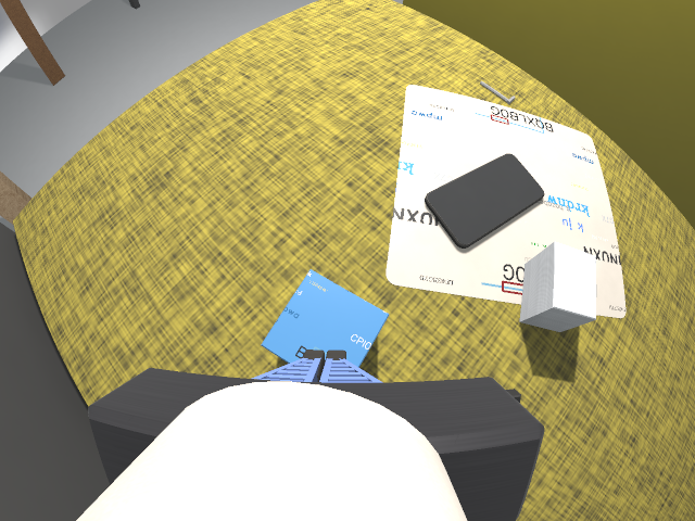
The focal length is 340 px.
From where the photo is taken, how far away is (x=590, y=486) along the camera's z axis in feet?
0.813

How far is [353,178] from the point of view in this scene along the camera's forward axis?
372 mm

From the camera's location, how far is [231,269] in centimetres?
32.9

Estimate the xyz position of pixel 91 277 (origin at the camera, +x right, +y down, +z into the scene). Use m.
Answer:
(-0.301, 0.020, 0.319)

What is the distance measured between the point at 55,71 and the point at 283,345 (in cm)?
286.5

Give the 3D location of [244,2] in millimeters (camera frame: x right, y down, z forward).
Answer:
(-743, -1859, 1871)

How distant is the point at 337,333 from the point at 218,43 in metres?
2.116

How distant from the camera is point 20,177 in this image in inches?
51.42

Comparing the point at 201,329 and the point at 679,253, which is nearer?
the point at 201,329

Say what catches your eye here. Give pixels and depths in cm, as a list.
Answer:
- hex key (497, 93): 43.7 cm
- box (325, 322): 23.8 cm
- block (559, 289): 26.3 cm
- phone (483, 199): 35.9 cm

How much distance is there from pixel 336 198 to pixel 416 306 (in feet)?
0.470

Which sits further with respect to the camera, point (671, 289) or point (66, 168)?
point (66, 168)

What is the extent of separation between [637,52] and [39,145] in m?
2.675

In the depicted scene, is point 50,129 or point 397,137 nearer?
point 397,137

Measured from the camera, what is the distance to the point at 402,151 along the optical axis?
0.389 metres

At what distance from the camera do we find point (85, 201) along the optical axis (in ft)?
1.168

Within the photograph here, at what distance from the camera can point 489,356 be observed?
0.304 m

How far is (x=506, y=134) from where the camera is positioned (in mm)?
411
